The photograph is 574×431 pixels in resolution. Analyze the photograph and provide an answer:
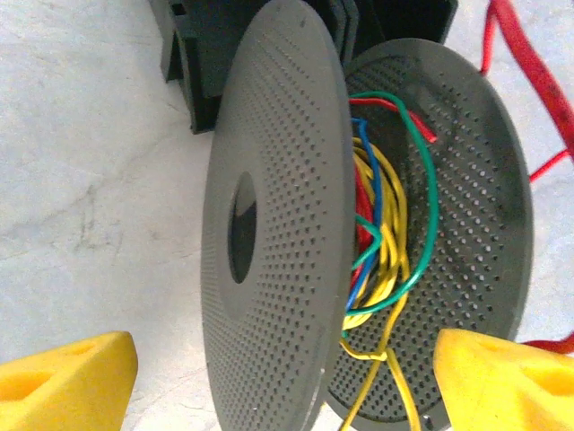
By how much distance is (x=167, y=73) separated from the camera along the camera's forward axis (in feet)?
0.843

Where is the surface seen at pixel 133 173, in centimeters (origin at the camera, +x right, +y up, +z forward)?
(-10.7, 3.1, 25.3)

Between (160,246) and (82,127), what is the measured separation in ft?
0.324

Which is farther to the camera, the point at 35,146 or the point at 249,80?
the point at 35,146

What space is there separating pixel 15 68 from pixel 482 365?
0.304 metres

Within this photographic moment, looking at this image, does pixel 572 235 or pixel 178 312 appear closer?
pixel 178 312

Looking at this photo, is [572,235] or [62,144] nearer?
[62,144]

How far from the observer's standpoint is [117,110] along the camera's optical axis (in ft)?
0.839

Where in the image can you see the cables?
(381,224)

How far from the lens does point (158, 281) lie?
249 millimetres

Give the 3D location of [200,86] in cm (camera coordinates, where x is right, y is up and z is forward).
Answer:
(-5.2, 8.4, 22.6)

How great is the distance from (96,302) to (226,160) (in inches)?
5.16

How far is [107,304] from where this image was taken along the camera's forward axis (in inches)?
9.25

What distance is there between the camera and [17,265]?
21.9cm

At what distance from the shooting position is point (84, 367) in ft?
0.237

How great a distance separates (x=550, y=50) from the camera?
47.6cm

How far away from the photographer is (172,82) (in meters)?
0.274

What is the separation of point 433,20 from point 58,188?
1.091ft
